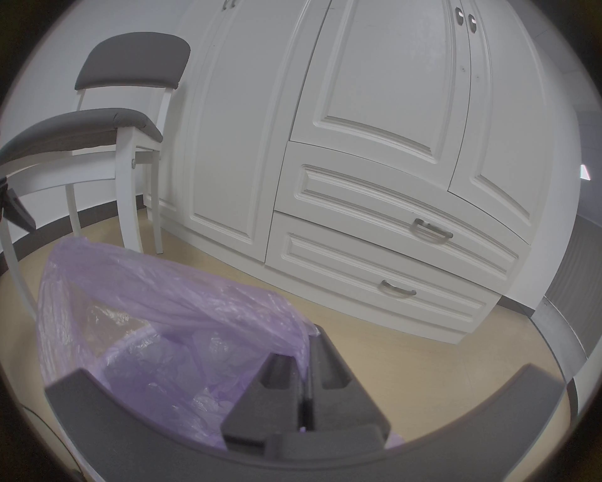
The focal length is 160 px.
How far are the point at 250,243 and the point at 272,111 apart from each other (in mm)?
381

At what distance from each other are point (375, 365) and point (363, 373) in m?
0.047

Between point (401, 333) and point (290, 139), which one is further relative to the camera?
point (401, 333)

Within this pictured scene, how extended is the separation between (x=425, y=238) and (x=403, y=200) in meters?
0.108

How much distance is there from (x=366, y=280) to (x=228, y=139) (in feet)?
1.853

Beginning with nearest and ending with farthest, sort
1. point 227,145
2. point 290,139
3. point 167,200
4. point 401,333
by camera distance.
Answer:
point 290,139 < point 227,145 < point 401,333 < point 167,200

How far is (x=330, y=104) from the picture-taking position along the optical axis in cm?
30.2

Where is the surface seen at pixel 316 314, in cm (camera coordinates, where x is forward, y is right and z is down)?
(47.8, 4.8, 22.5)

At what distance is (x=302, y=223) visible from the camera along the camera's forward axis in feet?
1.396

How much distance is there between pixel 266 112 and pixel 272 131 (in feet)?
0.189

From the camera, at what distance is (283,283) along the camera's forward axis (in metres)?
0.529

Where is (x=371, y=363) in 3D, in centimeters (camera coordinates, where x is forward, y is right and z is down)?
(35.0, 18.7, 32.2)

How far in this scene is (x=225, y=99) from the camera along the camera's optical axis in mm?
359

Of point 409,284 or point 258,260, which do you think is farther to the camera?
point 258,260

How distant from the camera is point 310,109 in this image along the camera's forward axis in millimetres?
318

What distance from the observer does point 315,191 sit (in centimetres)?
38.3

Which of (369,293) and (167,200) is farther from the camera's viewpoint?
(167,200)

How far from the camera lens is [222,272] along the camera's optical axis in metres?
0.540

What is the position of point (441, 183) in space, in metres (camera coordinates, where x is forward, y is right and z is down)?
(0.286, 0.322, -0.132)

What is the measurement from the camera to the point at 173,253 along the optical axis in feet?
1.788

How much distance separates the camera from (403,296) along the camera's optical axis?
40.8cm

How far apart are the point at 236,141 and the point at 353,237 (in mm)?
417

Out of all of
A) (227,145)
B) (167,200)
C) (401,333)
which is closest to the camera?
(227,145)
